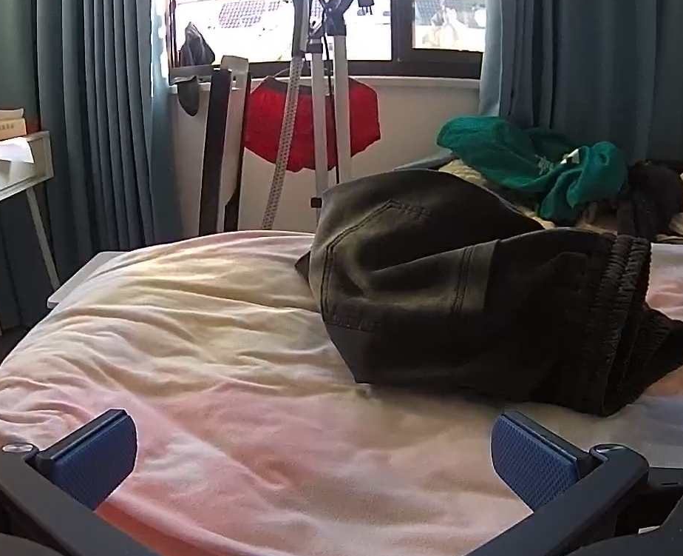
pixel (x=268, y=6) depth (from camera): 1.8 m
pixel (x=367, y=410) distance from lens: 0.4 m
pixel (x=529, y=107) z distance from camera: 1.7 m
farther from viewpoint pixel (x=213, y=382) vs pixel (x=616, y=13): Pixel (x=616, y=13)
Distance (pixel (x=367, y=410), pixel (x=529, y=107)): 1.6 m
